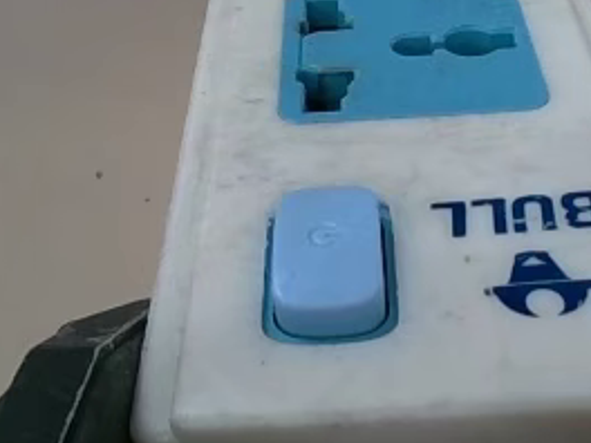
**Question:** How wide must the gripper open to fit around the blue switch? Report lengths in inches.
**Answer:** 0.5 in

